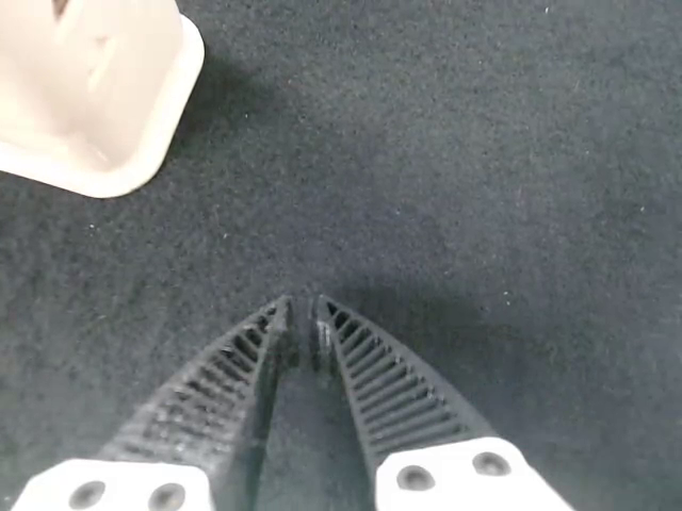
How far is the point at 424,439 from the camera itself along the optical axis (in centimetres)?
8.5

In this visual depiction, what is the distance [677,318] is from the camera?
14.5cm

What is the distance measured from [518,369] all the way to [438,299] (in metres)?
0.030

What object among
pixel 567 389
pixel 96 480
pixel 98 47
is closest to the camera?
pixel 96 480

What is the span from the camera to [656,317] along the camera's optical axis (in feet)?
0.475

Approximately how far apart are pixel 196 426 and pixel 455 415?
1.84 inches

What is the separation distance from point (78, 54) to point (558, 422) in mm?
154

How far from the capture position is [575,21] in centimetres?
17.2

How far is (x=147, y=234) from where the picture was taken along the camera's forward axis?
150 millimetres

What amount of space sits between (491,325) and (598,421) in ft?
0.127

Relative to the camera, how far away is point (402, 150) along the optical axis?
158 millimetres

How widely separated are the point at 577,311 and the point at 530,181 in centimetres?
4.3

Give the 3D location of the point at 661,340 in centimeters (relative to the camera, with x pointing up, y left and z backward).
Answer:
(-2.7, -9.6, -14.3)

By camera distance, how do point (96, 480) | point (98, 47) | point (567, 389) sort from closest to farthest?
point (96, 480) → point (98, 47) → point (567, 389)

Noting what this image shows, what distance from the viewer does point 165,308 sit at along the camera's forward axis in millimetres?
144

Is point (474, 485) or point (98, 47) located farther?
point (98, 47)

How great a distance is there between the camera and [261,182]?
0.155 meters

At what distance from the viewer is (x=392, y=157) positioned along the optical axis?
157mm

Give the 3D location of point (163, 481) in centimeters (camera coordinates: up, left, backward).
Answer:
(-3.5, 2.6, -7.4)

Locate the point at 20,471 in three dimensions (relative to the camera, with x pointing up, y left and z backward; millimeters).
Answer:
(-61, 86, -132)

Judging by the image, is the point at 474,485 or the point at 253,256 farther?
the point at 253,256

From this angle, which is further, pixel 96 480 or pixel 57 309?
pixel 57 309

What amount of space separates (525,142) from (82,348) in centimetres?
15.1
